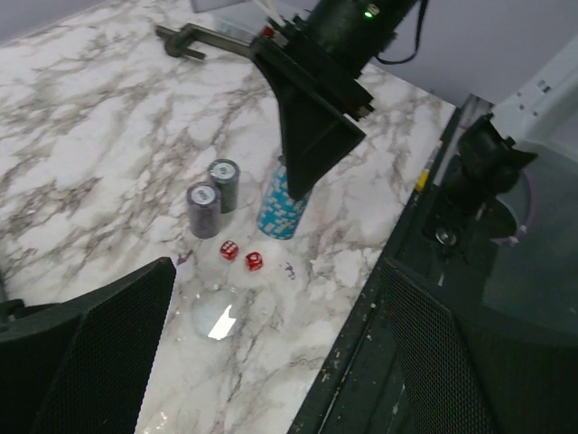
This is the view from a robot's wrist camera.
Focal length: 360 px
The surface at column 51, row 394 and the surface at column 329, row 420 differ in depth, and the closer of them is the surface at column 51, row 394.
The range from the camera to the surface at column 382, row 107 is 67.7 centimetres.
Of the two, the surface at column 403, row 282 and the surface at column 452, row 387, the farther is the surface at column 403, row 282.
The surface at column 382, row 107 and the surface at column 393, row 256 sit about 32.5 centimetres from each other.
